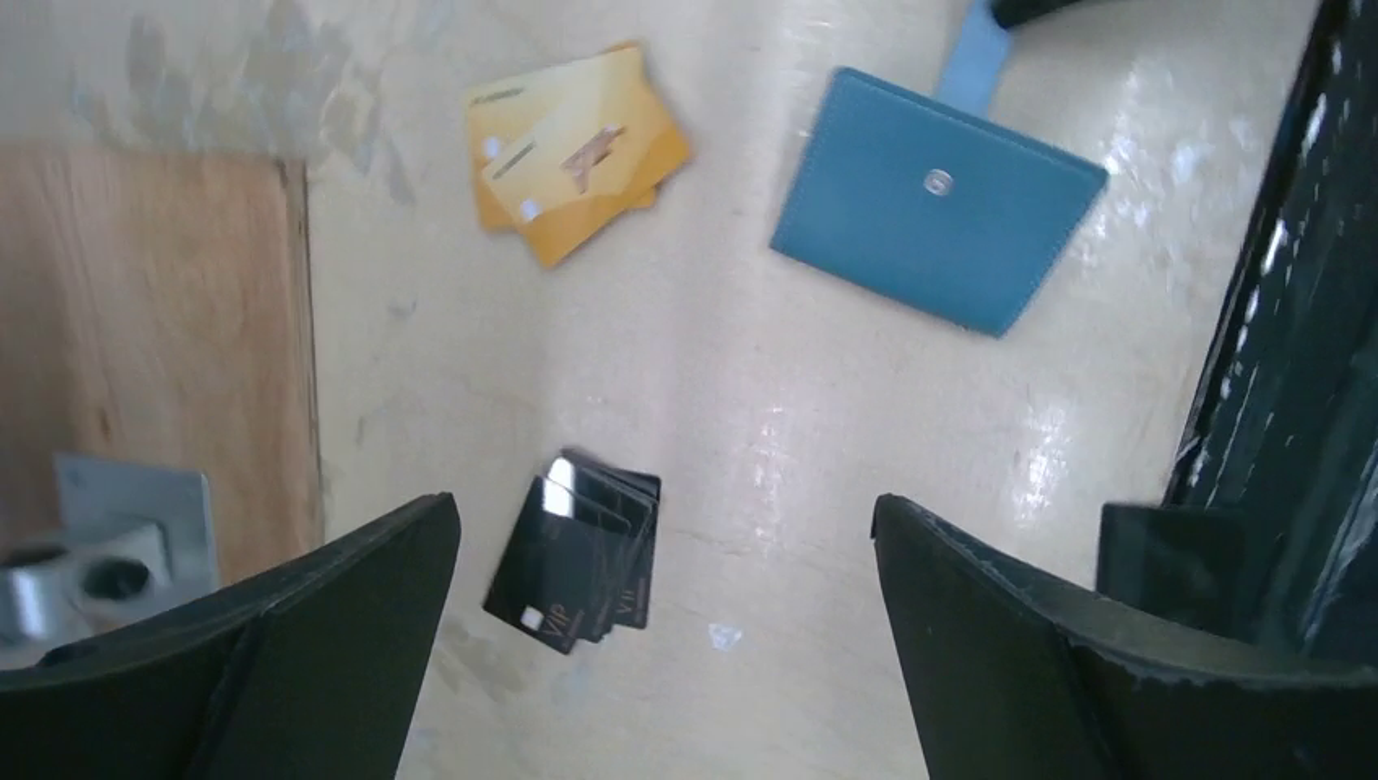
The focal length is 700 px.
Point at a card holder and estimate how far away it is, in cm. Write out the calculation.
Pixel: (935, 203)
Edges: (803, 155), (1056, 256)
Apparent span = √((1056 − 803)² + (256 − 155)²) = 272 px
True span ≈ 10.3 cm
Distance = focal length × true span / apparent span = 700 × 10.3 / 272 = 26.5 cm
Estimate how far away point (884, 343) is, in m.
0.314
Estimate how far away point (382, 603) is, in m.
0.111
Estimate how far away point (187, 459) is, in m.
0.379
